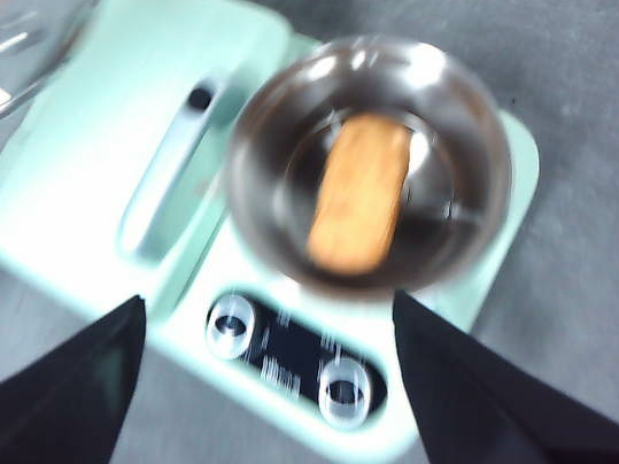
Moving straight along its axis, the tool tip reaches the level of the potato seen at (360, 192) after 15.4 cm.
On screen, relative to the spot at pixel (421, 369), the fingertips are higher.
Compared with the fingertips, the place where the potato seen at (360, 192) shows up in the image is higher.
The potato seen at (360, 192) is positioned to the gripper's right.
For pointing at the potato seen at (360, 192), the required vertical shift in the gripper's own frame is down.
